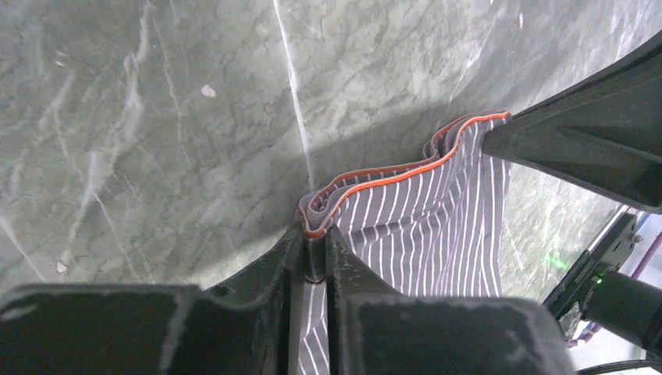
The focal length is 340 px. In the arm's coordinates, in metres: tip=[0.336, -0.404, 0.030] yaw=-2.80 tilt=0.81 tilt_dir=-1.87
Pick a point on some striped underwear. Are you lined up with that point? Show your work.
Striped underwear: at (414, 212)
Going straight down, the gripper lands at: (302, 220)
Gap right in the picture ≈ 0.067 m
Gap up in the picture ≈ -0.006 m, ignoring height (the point only appears above the landing spot because of the viewpoint)
Picture right, in the arm's axes = (cos(yaw), sin(yaw)) = (cos(-2.80), sin(-2.80)) = (-0.942, -0.335)
Picture up, in the arm's axes = (-sin(yaw), cos(yaw)) = (0.335, -0.942)
Move = gap right · picture right + gap up · picture up = 0.067 · (-0.942, -0.335) + (-0.006) · (0.335, -0.942) = (-0.065, -0.017) m
Goal = tip + move = (0.336, -0.404) + (-0.065, -0.017) = (0.271, -0.421) m
Distance to move = √((-0.065)² + (-0.017)²) = 0.067 m
Lined up (within 0.02 m)? 0.067 ≥ 0.02, so no
